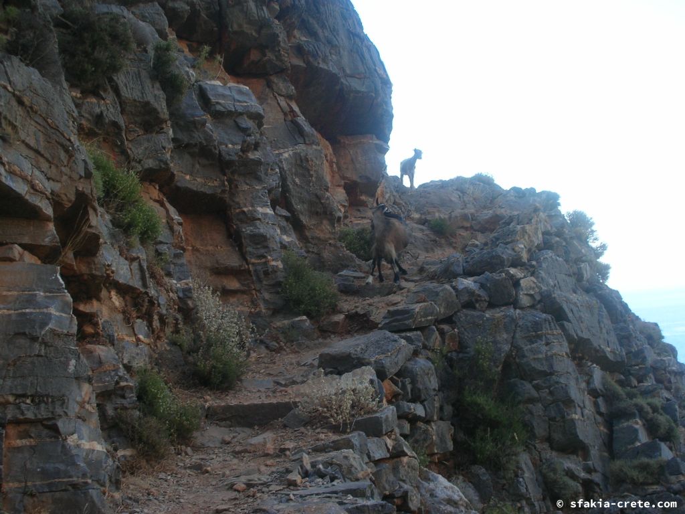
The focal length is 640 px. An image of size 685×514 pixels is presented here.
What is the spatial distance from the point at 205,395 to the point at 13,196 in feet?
15.1

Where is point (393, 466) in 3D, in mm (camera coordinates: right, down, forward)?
(664, 2712, 8359)

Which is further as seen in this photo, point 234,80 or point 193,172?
point 234,80

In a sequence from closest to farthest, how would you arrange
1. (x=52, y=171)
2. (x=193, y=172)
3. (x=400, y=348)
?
(x=52, y=171) < (x=400, y=348) < (x=193, y=172)

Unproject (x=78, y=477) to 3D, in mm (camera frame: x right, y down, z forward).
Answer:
(-2459, 2054, 6004)

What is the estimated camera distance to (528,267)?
15367 mm

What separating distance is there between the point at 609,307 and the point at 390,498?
36.0ft

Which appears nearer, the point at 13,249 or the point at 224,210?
the point at 13,249

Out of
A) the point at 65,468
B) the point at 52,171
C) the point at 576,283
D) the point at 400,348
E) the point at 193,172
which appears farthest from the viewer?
the point at 576,283

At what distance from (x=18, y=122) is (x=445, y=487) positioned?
716 centimetres

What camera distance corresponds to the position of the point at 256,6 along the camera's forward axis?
1805 cm

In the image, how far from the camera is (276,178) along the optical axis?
16.0 metres

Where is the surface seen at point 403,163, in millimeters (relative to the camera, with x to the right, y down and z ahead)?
(2437, -3756, 25938)

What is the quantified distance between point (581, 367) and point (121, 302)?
9784 millimetres

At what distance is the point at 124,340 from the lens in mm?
9336

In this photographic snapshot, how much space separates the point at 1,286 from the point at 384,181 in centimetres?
1693

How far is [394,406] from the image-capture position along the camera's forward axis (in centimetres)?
995

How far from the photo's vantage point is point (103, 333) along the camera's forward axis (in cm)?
871

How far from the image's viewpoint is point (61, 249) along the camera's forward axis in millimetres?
7840

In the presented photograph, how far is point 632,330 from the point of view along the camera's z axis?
16.3 metres

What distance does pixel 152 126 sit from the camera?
12.6m

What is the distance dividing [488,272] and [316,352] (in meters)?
4.65

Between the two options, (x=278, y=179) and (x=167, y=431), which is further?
(x=278, y=179)
